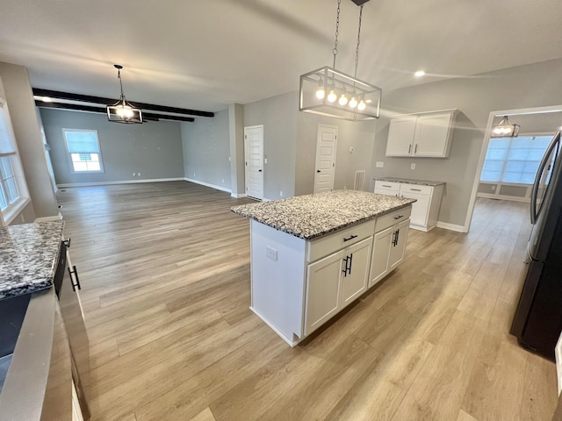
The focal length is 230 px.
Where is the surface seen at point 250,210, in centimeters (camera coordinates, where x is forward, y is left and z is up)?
(189, 25, 0)

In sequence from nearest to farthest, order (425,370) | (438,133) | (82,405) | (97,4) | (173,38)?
(82,405) < (425,370) < (97,4) < (173,38) < (438,133)

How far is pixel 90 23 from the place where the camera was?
2492mm

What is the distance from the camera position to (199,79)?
14.4 ft

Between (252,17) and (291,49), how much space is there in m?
0.84

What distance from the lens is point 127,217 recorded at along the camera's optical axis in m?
4.76

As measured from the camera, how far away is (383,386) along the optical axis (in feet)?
4.75

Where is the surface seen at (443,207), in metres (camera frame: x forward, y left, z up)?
(4.41, -3.12, 0.06)

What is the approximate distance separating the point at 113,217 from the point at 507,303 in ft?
20.4

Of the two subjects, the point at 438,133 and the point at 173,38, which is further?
the point at 438,133

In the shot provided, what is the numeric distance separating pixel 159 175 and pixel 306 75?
9888 mm

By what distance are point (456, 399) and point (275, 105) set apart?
5712 millimetres

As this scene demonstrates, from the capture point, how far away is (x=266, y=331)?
1863mm

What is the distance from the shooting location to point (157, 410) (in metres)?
1.29

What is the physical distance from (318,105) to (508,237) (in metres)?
4.43

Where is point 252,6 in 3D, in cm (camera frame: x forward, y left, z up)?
(220, 27, 195)

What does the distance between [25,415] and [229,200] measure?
631 centimetres

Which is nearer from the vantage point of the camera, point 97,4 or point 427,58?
point 97,4

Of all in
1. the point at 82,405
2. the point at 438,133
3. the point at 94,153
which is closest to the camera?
the point at 82,405

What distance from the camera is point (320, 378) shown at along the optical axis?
4.89 feet

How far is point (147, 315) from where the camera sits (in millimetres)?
2012

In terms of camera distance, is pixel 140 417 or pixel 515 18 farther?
pixel 515 18

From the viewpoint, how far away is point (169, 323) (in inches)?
75.9
